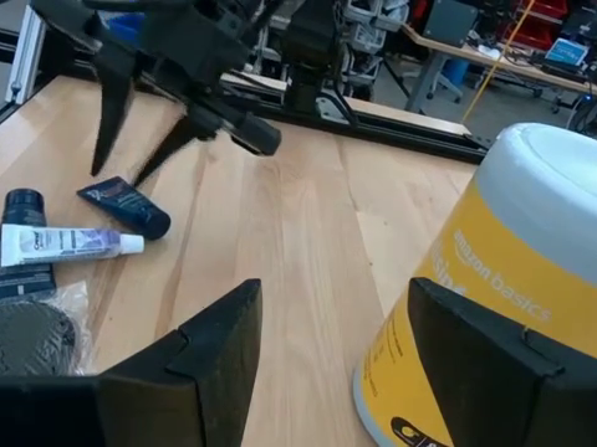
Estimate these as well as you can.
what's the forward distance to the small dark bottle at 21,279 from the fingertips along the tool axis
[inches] 6 inches
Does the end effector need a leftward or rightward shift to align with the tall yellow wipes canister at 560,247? right
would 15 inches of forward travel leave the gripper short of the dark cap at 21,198 nope
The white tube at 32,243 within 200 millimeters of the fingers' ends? nope
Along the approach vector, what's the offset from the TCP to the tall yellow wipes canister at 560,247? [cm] 5 centimeters
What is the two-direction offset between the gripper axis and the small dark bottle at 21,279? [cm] left: 21 centimeters / down: 9 centimeters
